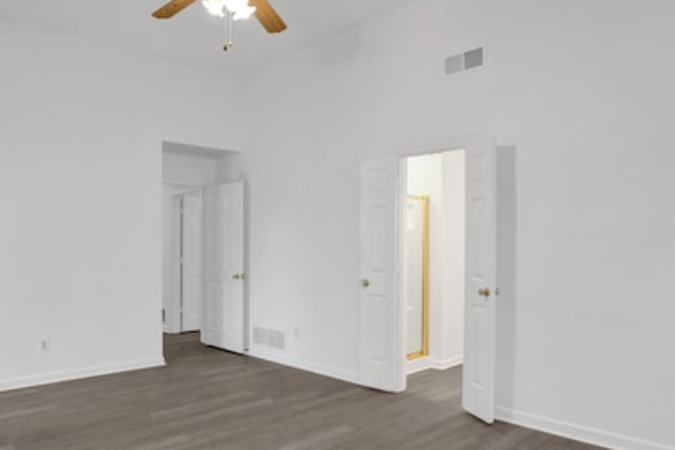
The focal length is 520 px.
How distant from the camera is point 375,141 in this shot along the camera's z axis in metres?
5.28

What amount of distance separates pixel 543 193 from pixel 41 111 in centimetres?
480

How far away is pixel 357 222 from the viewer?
540 cm

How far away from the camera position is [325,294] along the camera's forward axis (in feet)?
18.6

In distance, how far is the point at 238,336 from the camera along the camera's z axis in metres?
6.62

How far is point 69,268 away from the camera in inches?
214

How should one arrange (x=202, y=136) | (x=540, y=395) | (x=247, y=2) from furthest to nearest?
(x=202, y=136) → (x=540, y=395) → (x=247, y=2)

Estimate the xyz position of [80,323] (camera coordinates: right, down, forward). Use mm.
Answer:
(-2702, 1044, 5477)

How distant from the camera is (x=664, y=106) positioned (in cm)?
343

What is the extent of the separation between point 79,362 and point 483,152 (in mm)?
4544

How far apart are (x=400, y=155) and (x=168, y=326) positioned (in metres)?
5.46

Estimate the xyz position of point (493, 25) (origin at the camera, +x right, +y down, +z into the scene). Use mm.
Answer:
(1266, -1615, 4345)

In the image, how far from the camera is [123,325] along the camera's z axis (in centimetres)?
577

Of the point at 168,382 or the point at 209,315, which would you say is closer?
the point at 168,382

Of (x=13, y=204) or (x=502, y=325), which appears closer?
(x=502, y=325)

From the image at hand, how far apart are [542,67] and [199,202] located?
19.2ft

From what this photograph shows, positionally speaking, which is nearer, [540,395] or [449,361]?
[540,395]

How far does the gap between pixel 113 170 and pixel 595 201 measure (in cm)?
478

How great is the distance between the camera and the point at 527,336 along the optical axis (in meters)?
4.01

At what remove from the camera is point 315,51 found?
19.5 feet

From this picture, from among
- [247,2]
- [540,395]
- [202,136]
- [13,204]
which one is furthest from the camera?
[202,136]

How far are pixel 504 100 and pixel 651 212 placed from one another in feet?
4.66

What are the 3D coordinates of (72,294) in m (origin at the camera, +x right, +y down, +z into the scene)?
(-2.76, 0.73, 5.44)
